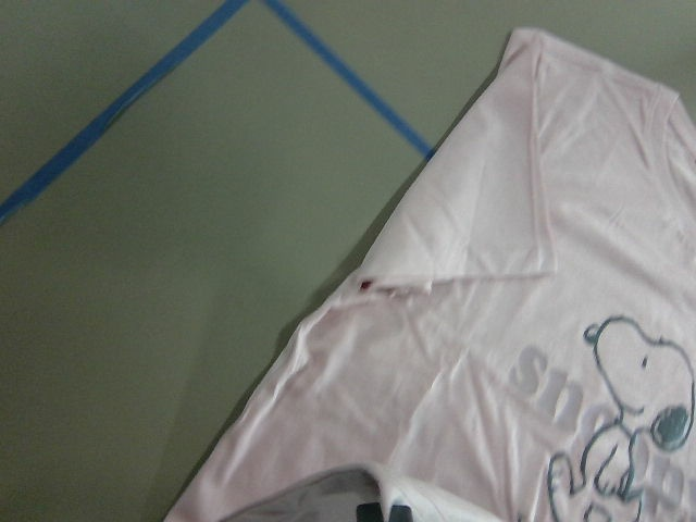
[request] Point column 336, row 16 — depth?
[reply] Approximately 14in
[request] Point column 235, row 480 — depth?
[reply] Approximately 12in
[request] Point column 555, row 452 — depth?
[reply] Approximately 14in
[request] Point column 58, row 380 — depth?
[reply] Approximately 11in
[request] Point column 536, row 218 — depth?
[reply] Approximately 15in
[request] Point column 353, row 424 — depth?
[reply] Approximately 13in
